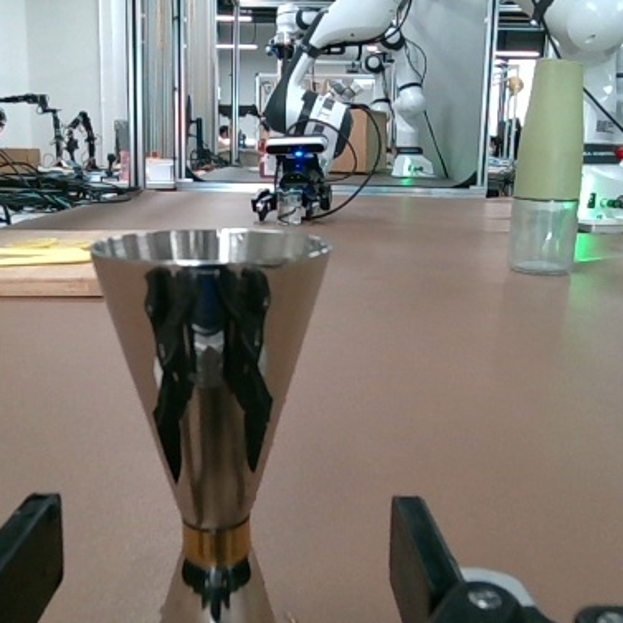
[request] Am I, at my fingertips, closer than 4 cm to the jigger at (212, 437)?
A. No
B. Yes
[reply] A.
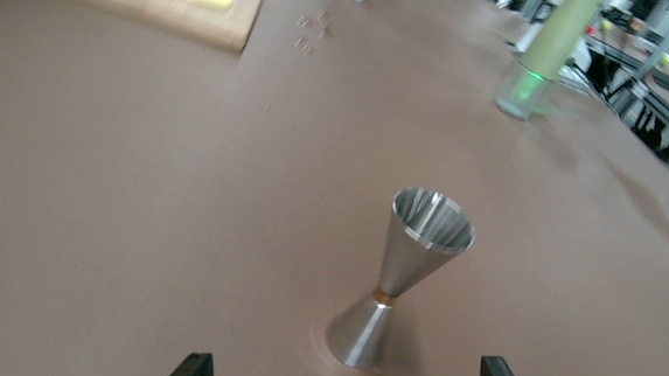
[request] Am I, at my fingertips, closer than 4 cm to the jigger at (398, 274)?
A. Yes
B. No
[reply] B.
